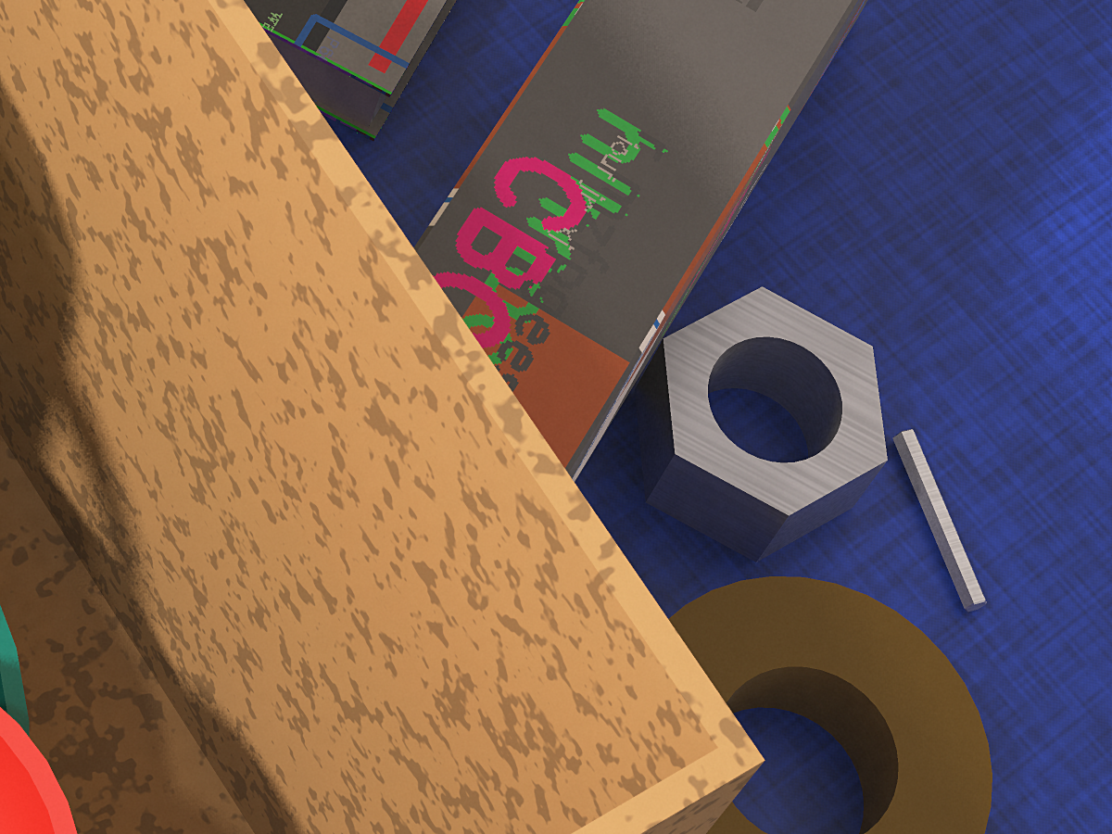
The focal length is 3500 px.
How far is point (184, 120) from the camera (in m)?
0.464
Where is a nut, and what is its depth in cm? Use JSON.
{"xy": [778, 370], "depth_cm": 62.4}
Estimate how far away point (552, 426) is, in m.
0.526
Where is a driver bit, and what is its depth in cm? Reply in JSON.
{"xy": [940, 520], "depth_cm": 62.5}
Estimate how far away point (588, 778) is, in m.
0.447
